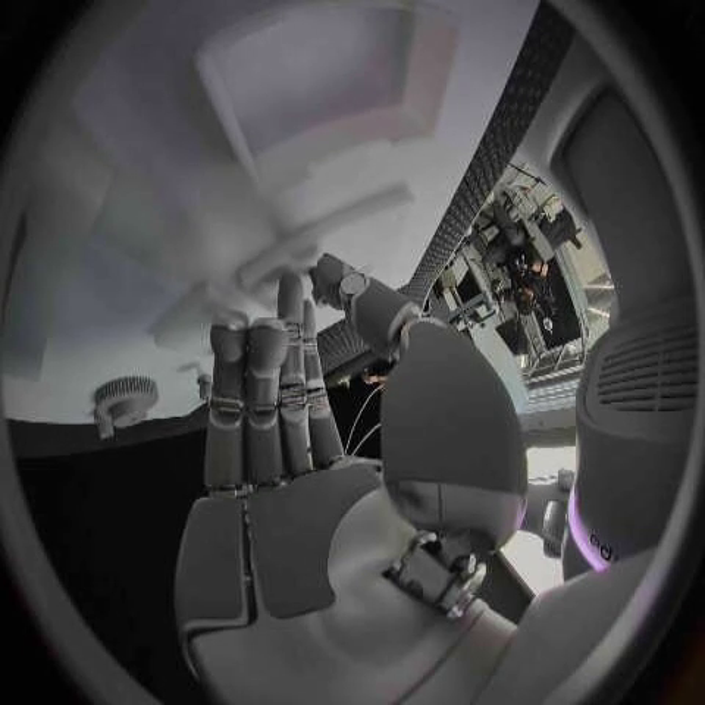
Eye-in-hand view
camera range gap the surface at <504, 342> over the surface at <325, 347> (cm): 204
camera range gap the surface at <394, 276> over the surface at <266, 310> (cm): 8
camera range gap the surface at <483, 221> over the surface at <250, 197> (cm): 176
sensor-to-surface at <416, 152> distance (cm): 8
